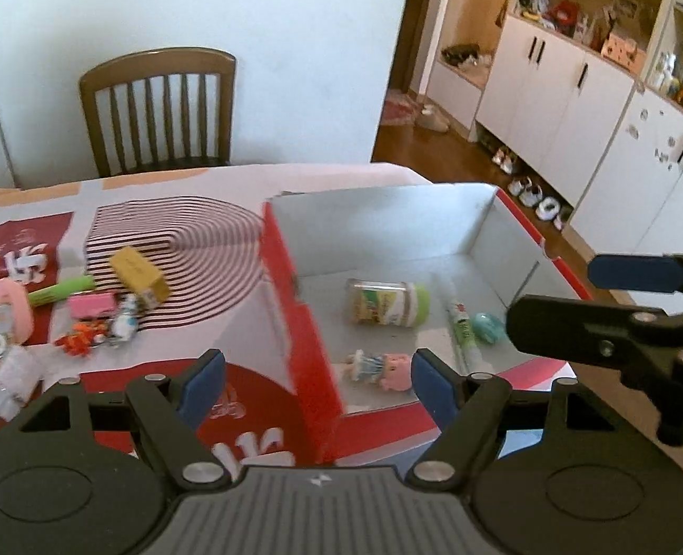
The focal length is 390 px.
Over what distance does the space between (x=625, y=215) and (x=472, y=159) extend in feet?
3.70

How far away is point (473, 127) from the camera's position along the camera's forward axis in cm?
251.6

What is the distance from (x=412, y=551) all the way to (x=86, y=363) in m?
0.37

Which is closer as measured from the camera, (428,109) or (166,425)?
(166,425)

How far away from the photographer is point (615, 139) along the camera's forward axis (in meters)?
1.50

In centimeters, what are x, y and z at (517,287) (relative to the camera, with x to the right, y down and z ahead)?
(20.7, 1.3, 43.2)

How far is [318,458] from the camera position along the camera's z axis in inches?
11.74

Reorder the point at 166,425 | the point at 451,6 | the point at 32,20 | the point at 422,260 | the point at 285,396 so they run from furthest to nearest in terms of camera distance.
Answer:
the point at 451,6 → the point at 32,20 → the point at 422,260 → the point at 285,396 → the point at 166,425

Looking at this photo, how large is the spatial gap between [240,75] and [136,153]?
0.40 meters

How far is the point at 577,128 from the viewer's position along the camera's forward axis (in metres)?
1.71

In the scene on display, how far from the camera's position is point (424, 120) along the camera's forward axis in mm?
2587

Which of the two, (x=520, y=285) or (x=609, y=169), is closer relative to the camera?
(x=520, y=285)

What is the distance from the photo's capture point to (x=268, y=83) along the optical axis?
3.597 feet

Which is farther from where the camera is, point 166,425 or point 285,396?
point 285,396

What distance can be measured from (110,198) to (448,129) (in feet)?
8.70

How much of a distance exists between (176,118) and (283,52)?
15.08 inches

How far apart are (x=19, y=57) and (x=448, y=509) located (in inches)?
50.98

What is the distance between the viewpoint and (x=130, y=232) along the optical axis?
0.41 m

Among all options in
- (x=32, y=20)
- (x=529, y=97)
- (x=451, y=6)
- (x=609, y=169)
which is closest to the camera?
(x=32, y=20)

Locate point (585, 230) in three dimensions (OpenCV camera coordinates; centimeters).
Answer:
(131.4, -23.9, 181.5)

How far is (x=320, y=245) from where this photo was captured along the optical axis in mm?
410

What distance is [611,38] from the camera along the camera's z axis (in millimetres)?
1459

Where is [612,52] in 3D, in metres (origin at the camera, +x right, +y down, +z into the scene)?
(1.473, -1.165, 1.466)
